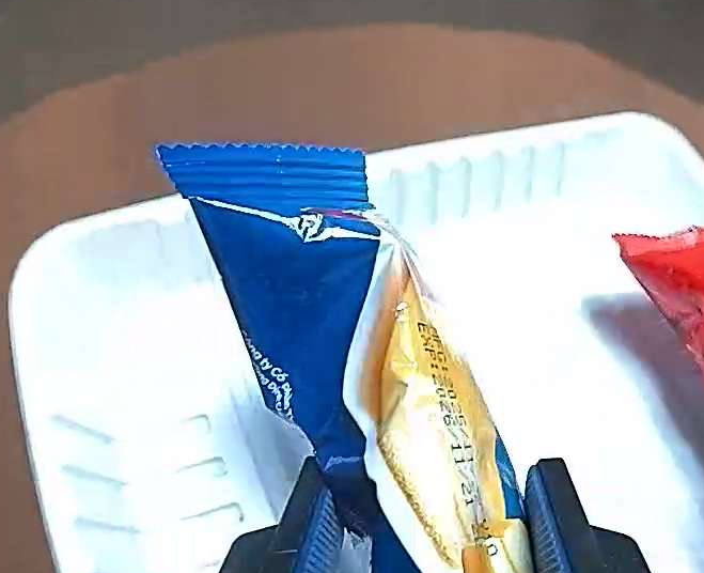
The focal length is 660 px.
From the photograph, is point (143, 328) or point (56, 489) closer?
point (56, 489)

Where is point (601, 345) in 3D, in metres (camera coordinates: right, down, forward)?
(0.105, 0.025, 0.265)

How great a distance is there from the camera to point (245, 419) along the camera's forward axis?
0.231 meters

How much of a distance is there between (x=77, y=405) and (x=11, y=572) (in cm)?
6.8

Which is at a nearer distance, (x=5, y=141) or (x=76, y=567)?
(x=76, y=567)

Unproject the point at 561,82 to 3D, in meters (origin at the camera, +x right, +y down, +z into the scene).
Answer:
(0.135, -0.136, 0.406)

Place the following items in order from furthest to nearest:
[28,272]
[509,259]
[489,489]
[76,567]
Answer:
[509,259]
[28,272]
[76,567]
[489,489]

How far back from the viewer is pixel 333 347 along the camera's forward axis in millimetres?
121

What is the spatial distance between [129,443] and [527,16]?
141.5 centimetres

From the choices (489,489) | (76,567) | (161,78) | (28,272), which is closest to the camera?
(489,489)

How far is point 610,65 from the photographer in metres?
0.431

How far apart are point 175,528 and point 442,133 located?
249 millimetres

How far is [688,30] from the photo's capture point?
1.517 m

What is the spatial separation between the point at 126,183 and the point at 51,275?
0.346ft

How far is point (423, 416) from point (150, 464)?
14.0 cm

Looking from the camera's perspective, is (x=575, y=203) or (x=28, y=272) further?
(x=575, y=203)

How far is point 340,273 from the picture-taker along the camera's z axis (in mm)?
122

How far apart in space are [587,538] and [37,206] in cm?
28.8

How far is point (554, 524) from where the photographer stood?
0.091 m

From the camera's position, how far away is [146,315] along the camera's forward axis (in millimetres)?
246

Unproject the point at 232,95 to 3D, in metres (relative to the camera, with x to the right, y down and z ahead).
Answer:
(-0.068, -0.106, 0.355)

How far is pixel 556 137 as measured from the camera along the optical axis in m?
0.285

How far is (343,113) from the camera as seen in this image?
0.355 metres
